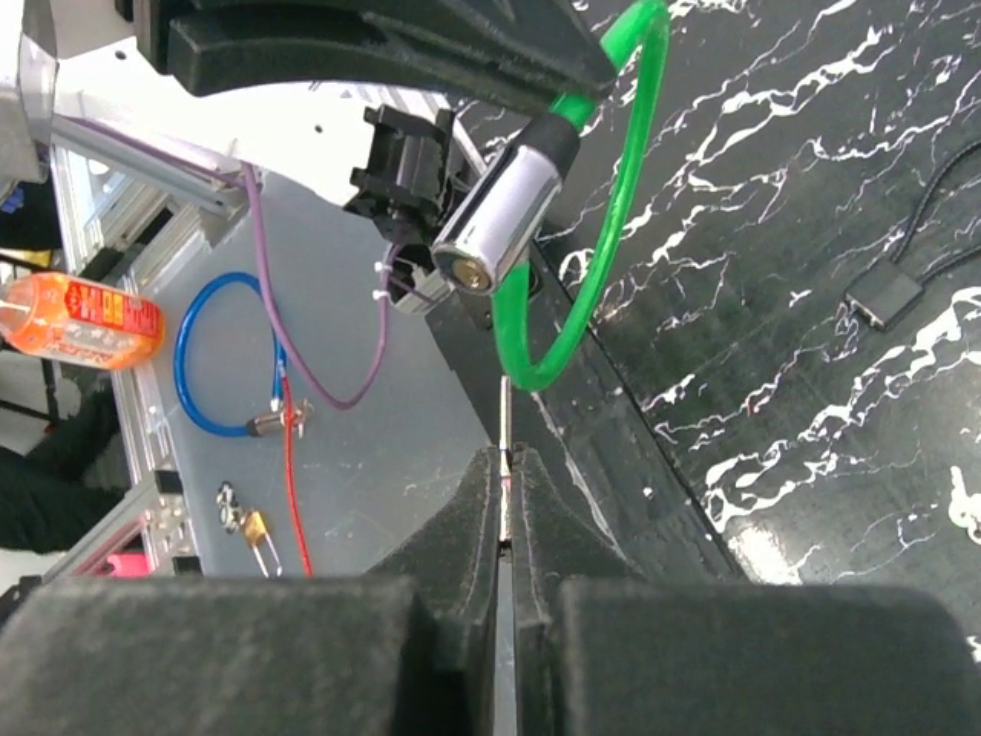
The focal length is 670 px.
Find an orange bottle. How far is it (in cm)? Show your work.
Position in the image: (69, 321)
Edges: (49, 357), (65, 274)
Size in pixels = sqrt((65 - 49)^2 + (357 - 274)^2) = 85 px
True size: about 9.7 cm
Distance from the camera = focal length * true size / size in pixels = 670 * 9.7 / 85 = 76.5 cm
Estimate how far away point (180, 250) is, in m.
0.854
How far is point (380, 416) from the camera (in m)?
0.620
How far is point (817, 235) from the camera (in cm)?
44.5
